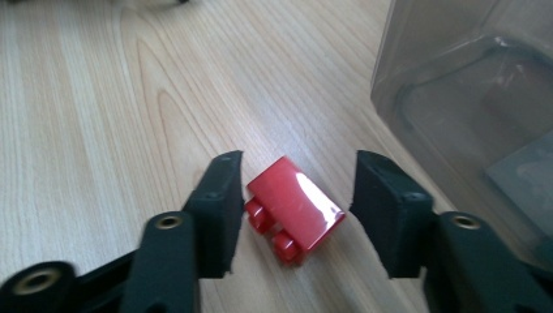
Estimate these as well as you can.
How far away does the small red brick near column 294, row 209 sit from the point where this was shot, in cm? 9.2
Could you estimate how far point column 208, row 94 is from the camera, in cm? 16.3
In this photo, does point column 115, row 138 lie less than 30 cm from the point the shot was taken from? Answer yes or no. Yes.
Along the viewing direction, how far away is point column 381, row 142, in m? 0.145
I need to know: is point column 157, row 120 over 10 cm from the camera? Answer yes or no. Yes.
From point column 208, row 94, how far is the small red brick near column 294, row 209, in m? 0.099
